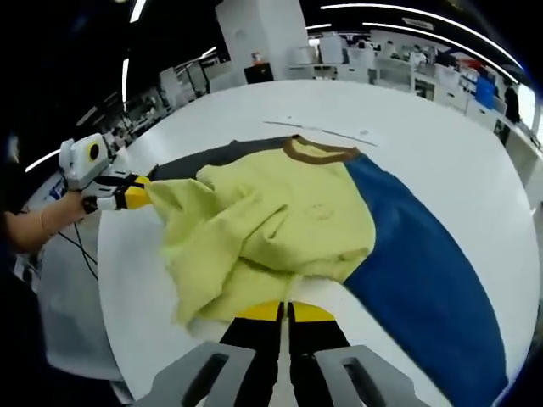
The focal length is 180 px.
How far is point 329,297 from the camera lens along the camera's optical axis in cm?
14.8

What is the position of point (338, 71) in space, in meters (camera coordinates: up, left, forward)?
(1.771, -0.697, 1.554)

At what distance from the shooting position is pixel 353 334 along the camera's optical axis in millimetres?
121

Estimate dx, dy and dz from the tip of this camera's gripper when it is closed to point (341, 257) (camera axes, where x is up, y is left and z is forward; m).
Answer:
(0.019, -0.045, 0.031)

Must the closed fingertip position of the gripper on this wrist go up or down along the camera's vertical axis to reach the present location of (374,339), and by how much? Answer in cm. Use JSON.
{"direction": "down", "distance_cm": 4.9}

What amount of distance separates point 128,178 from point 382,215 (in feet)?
1.161

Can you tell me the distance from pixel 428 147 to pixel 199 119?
85.2 cm

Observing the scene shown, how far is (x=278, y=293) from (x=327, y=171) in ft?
0.583

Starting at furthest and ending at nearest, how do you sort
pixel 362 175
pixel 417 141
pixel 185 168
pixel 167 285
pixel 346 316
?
pixel 185 168
pixel 417 141
pixel 362 175
pixel 167 285
pixel 346 316

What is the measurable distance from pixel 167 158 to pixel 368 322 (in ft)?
2.027

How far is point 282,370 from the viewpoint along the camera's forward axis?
11.2cm

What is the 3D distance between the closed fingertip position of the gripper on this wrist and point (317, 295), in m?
0.036

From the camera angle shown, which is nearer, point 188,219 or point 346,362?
point 346,362

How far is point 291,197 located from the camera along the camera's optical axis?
22.8 cm

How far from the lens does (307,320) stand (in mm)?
83

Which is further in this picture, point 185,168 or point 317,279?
point 185,168

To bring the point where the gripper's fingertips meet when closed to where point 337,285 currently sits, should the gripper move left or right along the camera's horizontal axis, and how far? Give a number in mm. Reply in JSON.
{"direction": "right", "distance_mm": 41}

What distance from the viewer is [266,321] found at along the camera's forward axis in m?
0.082

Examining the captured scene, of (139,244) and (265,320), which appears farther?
(139,244)

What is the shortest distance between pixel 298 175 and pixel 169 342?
10.99 inches

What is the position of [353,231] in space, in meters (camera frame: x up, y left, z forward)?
(-0.014, -0.074, 0.174)

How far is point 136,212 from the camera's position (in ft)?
1.043

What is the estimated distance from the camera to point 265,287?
0.161 meters

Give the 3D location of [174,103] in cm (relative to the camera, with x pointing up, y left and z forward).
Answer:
(345.3, 322.3, 390.6)

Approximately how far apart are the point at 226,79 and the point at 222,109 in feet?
4.943

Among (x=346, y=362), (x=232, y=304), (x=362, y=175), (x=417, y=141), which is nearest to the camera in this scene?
(x=346, y=362)

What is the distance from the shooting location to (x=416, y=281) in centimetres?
12.9
